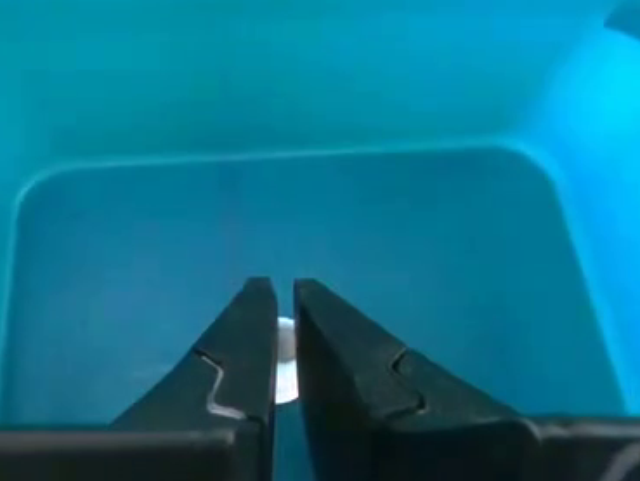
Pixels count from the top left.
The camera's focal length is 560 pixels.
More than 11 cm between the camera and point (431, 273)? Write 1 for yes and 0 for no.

1

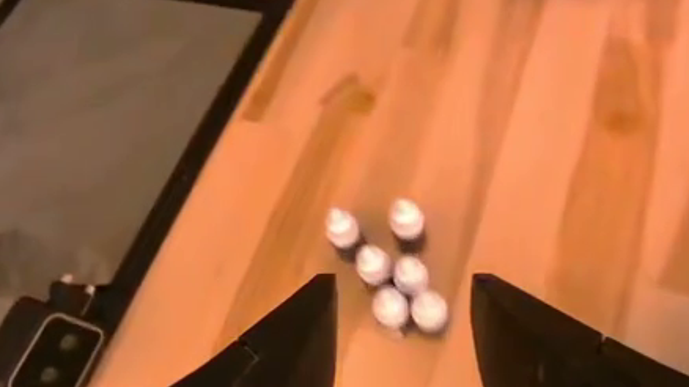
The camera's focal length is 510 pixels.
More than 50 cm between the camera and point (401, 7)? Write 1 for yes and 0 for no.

0

